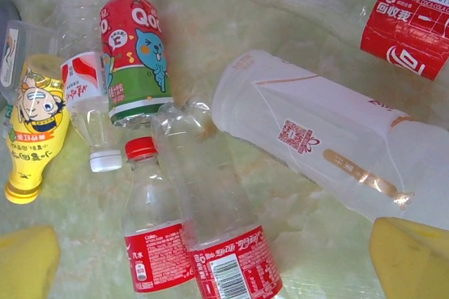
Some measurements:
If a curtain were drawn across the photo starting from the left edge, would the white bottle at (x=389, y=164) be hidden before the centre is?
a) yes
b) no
b) no
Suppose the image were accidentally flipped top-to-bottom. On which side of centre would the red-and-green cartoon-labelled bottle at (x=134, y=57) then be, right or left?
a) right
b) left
b) left
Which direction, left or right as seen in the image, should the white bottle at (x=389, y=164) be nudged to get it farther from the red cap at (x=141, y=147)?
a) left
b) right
b) right
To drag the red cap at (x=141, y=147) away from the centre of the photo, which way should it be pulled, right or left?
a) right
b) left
b) left
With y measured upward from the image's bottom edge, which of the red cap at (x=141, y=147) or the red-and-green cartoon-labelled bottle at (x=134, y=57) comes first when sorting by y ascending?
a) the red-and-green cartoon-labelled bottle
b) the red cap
b) the red cap
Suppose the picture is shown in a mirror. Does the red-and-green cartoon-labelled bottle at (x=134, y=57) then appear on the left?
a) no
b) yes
a) no
